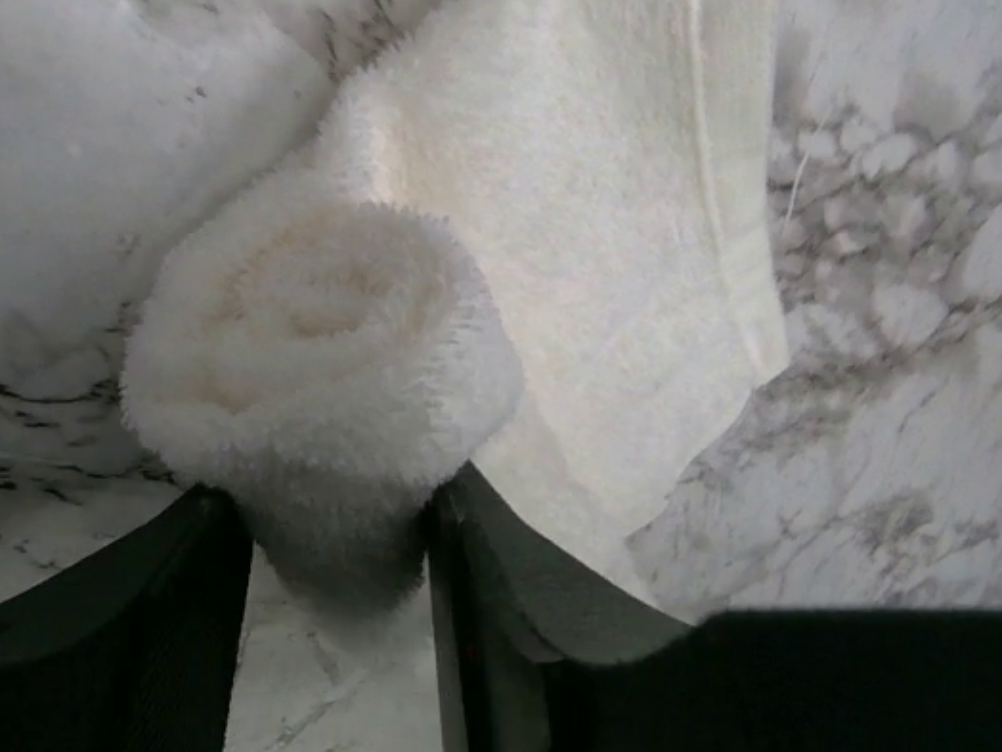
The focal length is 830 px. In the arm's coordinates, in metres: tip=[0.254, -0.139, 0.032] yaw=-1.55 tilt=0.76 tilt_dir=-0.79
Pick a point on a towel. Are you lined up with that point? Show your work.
Towel: at (555, 125)
Where the gripper would land if it went straight down: (339, 469)
Error right in the image: about 0.066 m
Error up in the image: about 0.055 m
Image right, in the arm's axes = (cos(yaw), sin(yaw)) = (cos(-1.55), sin(-1.55)) = (0.021, -1.000)
Image up, in the arm's axes = (-sin(yaw), cos(yaw)) = (1.000, 0.021)
Move = error right * image right + error up * image up = 0.066 * (0.021, -1.000) + 0.055 * (1.000, 0.021) = (0.056, -0.065) m
Target = tip + move = (0.254, -0.139) + (0.056, -0.065) = (0.310, -0.204) m
Distance to move = sqrt(0.056^2 + (-0.065)^2) = 0.086 m
Lined up (within 0.02 m)? 0.086 >= 0.02, so no
